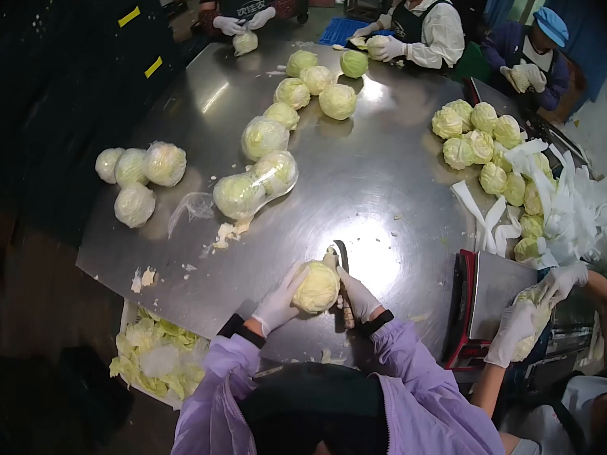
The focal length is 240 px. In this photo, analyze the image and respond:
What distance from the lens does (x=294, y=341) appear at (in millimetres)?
532

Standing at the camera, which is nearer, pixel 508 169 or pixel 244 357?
pixel 244 357

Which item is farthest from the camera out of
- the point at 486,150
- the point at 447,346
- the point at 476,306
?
the point at 486,150

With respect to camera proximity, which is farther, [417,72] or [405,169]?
[417,72]

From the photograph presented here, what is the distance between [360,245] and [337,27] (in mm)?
2797

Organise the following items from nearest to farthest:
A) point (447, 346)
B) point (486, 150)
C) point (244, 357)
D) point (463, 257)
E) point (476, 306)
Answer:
point (244, 357) < point (476, 306) < point (447, 346) < point (463, 257) < point (486, 150)

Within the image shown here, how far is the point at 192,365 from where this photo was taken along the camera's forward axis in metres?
0.68

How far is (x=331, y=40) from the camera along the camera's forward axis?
1.96 meters

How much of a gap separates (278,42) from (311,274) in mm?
1168

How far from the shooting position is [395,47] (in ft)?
2.52

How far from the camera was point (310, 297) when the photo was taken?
46.9cm

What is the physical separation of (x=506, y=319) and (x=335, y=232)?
0.47 metres

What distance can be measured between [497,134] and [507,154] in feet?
0.39

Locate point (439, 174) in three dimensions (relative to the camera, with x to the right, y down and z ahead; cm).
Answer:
(45.5, -17.6, 70.0)

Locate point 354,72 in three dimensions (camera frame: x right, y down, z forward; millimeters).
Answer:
(201, -594, 775)

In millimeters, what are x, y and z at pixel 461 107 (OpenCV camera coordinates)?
(585, -439, 664)

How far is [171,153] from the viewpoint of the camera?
594mm

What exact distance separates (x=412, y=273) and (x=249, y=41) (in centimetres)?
113.0

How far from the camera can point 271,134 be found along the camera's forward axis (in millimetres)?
593

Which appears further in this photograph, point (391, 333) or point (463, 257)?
point (463, 257)

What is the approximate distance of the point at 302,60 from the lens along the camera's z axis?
0.73 meters

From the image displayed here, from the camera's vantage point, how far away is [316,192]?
0.66m

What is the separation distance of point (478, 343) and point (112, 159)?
1211 millimetres
